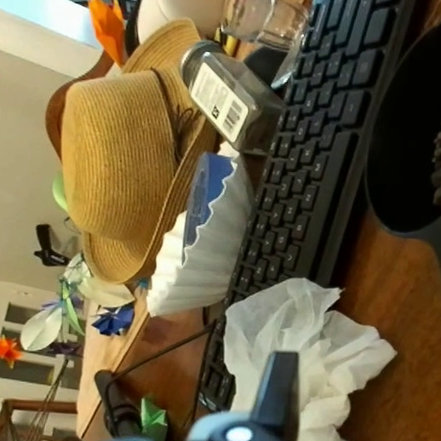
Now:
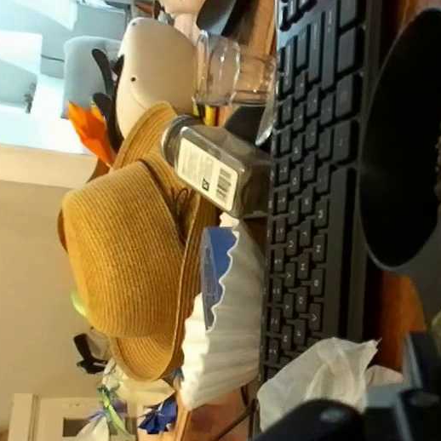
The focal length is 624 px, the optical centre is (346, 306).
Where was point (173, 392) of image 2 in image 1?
[133, 299]
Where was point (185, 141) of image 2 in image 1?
[205, 66]
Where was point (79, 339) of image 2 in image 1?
[41, 228]
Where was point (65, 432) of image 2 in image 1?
[8, 317]
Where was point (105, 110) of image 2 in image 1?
[127, 10]
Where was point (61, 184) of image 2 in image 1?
[53, 67]
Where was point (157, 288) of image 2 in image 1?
[142, 197]
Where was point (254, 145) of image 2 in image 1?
[270, 87]
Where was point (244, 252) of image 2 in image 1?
[237, 184]
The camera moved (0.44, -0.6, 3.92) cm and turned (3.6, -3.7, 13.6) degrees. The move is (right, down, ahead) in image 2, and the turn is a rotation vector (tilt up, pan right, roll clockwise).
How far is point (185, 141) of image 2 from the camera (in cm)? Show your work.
In image 1: (205, 66)
Lens distortion: small
Corrected for the turn = (205, 66) rotated by (-3.6, 3.7, -13.6) degrees = (203, 146)
Shift in x = 203 - 185 = 18 px
Pixels from centre = 203 - 346 = -143 px
Depth = (focal length · move right - pixels from centre · move ahead) / shift = (624 · 0.44 - (-143) · 3.92) / 18 = (274.56 - (-560.56)) / 18 = 835.12 / 18 = 46.4 cm
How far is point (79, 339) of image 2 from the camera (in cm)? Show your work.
In image 1: (41, 228)
Lens distortion: small
Corrected for the turn = (41, 228) rotated by (-3.6, 3.7, -13.6) degrees = (85, 336)
Shift in x = 85 - 79 = 6 px, too small to triangulate
Depth by eye ≈ 206.9 cm
